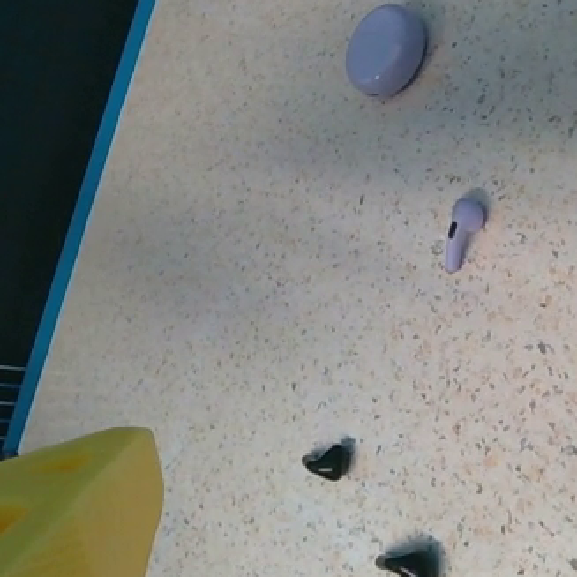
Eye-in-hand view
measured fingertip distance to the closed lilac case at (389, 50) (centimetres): 27.8
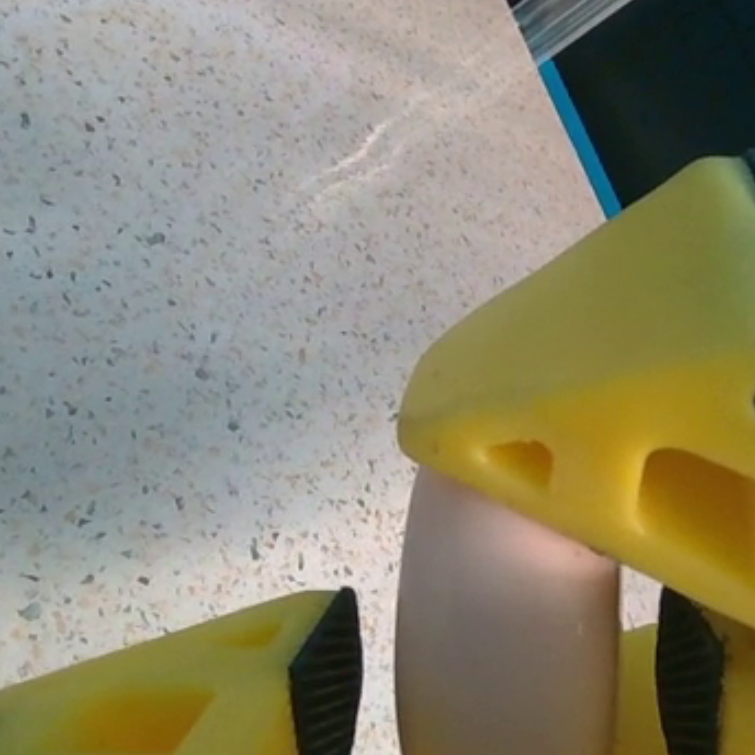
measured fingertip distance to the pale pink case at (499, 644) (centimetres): 2.2
